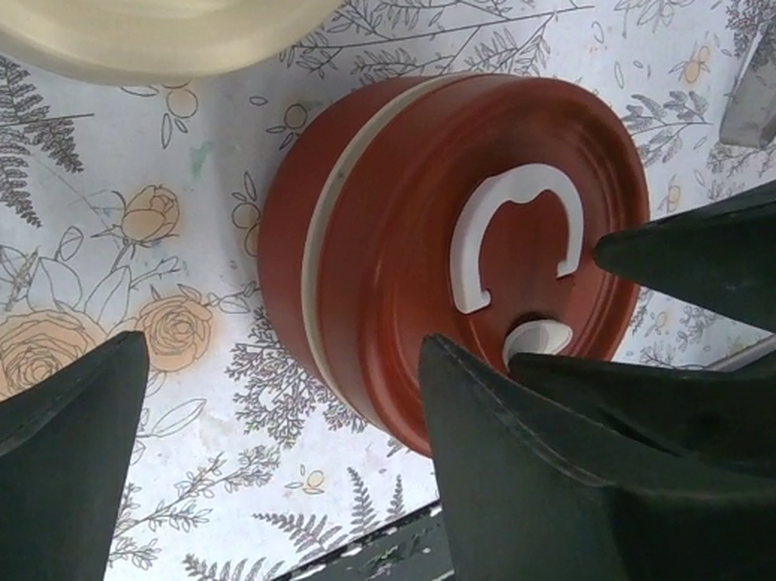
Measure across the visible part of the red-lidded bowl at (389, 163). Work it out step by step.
True span ≈ 12.2 cm
Edges: (278, 332), (632, 145)
Span in pixels = sqrt((632 - 278)^2 + (332 - 145)^2) = 400 px
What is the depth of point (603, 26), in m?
0.272
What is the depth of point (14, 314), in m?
0.183
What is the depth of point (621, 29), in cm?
27.7
